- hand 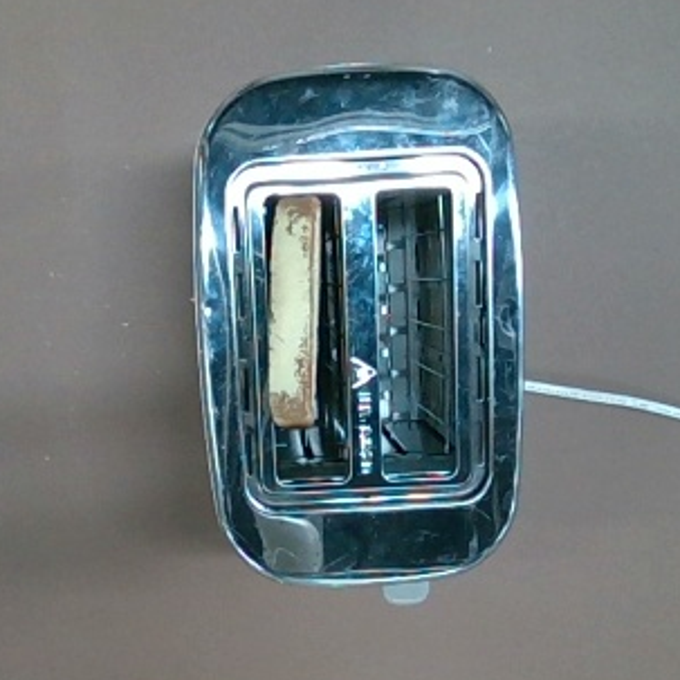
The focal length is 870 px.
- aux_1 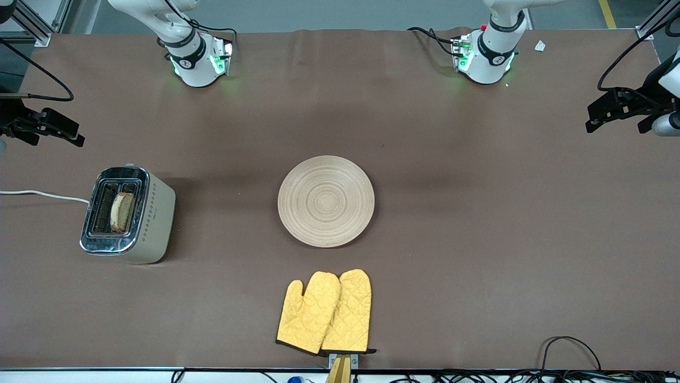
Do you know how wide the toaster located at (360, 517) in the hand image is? 0.153 m
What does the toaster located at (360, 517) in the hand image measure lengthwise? 0.243 m
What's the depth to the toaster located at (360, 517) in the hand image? 0.421 m
